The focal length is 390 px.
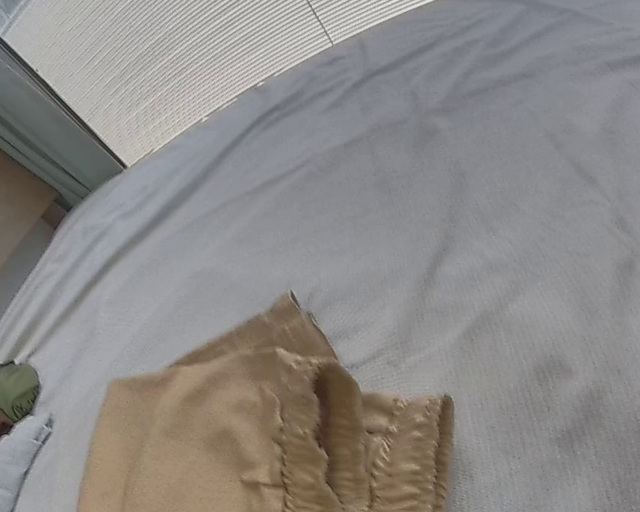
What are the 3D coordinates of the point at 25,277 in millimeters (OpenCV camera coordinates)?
(-921, 12, 1026)

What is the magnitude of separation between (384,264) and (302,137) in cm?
32.5

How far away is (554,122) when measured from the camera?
0.33 metres

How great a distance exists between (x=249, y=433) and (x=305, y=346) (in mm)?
71

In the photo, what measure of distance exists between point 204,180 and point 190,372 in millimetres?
452

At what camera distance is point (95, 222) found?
2.956ft

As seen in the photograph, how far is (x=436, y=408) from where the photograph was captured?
0.536 ft

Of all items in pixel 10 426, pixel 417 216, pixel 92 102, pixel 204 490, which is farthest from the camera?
pixel 92 102

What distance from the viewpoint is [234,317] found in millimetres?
329

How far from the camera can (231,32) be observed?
1.08 m

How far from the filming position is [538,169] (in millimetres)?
292

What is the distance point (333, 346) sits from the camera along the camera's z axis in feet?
0.83

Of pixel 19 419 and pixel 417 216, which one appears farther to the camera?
pixel 19 419

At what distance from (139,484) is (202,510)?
0.168 feet

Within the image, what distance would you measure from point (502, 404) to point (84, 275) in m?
0.72

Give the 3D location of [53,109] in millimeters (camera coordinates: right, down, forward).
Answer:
(-805, -520, 1072)

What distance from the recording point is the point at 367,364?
0.23m

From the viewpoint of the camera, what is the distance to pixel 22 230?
1.06 m

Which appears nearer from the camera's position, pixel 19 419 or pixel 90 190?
pixel 19 419

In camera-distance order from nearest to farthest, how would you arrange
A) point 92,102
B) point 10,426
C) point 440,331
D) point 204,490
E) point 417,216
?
1. point 204,490
2. point 440,331
3. point 417,216
4. point 10,426
5. point 92,102

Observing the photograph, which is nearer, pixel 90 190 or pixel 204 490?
pixel 204 490

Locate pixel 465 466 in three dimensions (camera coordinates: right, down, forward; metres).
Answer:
(0.072, 0.093, 0.160)

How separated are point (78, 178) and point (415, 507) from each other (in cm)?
143.1
